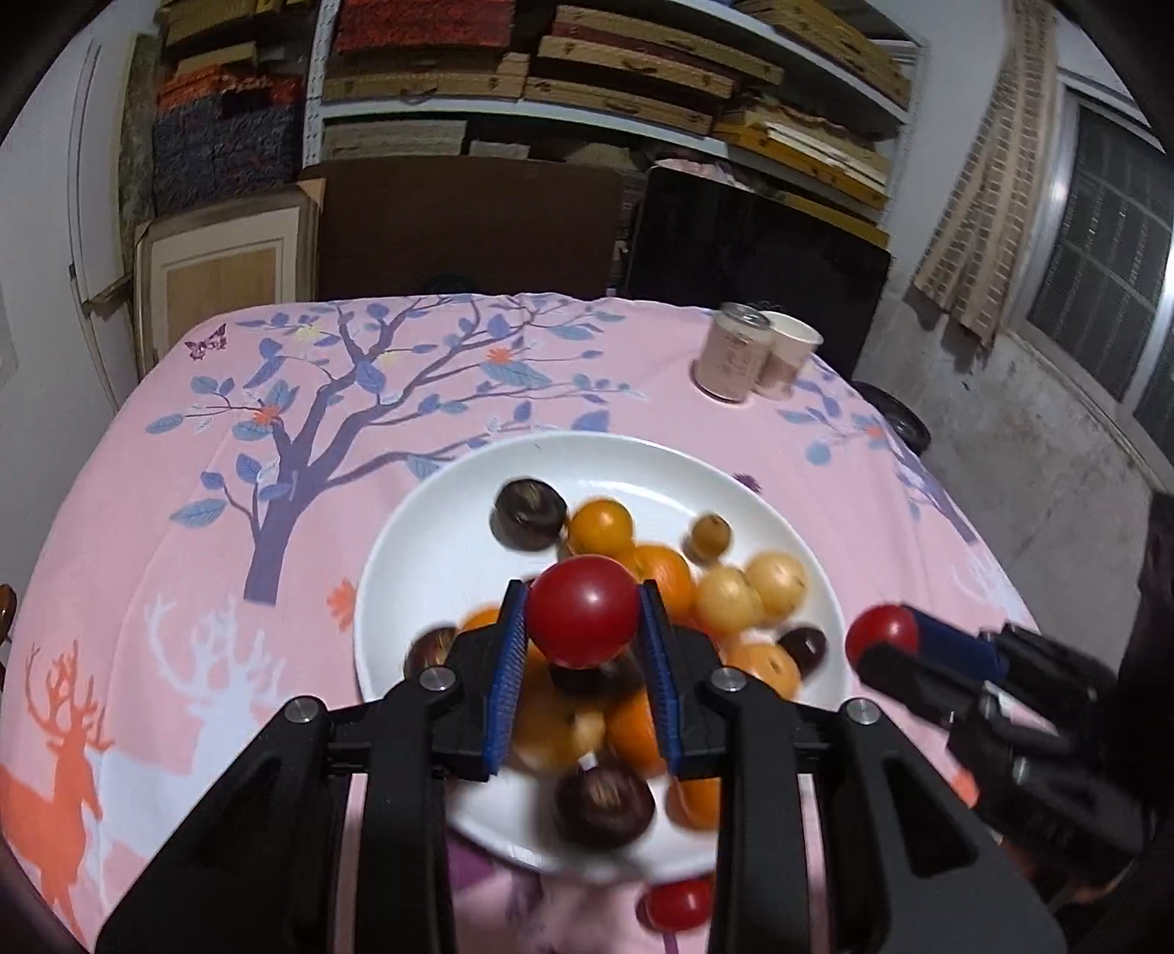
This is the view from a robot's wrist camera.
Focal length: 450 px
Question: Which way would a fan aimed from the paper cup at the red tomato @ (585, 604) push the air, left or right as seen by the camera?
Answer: left

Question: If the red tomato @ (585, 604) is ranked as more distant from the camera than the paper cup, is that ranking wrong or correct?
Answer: wrong

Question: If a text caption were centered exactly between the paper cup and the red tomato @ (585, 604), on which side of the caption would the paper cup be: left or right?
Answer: right

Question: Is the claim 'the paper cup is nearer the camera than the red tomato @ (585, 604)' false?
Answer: yes

